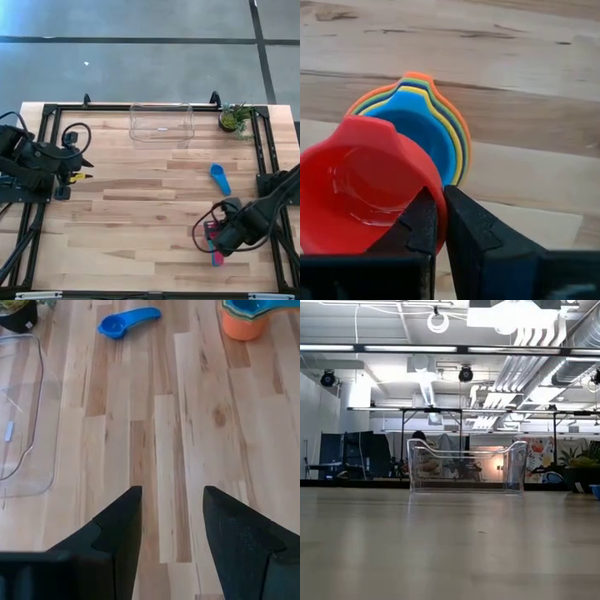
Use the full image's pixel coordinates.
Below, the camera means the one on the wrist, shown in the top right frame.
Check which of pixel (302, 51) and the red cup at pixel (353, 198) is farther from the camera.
pixel (302, 51)

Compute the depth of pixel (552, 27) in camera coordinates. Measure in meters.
0.206 m

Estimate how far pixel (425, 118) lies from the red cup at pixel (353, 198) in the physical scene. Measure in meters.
0.057 m

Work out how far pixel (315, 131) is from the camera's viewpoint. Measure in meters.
0.213 m

